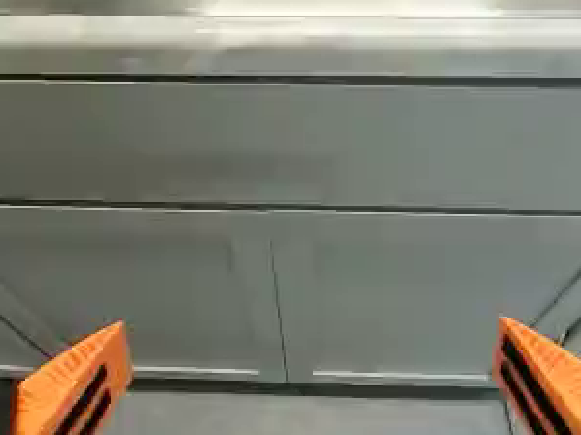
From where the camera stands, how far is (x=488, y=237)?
54.5 cm

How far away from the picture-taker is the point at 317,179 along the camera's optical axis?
47.2 cm

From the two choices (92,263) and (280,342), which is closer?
(92,263)

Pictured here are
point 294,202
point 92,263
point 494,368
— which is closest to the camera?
point 294,202

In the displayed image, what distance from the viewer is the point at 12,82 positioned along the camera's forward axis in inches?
15.31

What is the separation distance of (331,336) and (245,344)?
156mm

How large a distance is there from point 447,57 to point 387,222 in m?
0.216

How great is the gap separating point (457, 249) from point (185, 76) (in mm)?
377

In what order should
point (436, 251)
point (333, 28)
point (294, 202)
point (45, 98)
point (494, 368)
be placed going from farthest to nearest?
point (494, 368) > point (436, 251) > point (294, 202) > point (45, 98) > point (333, 28)

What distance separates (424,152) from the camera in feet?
1.417

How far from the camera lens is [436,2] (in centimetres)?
36.4

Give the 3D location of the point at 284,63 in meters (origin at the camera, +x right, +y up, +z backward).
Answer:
(-0.004, 0.118, -0.361)

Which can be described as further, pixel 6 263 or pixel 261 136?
pixel 6 263

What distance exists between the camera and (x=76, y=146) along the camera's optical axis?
17.62 inches

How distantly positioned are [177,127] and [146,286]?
0.327 meters

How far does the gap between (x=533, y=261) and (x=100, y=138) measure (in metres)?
0.524

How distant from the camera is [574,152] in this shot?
423 mm

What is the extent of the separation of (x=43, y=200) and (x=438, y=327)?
608 mm

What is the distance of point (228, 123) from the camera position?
0.414 meters

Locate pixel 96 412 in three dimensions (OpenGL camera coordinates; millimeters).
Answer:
(-65, -66, -158)

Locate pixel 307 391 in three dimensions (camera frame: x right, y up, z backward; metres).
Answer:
(0.039, -0.381, -1.007)

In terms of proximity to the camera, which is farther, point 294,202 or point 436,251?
point 436,251

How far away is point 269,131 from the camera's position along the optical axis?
0.419 meters
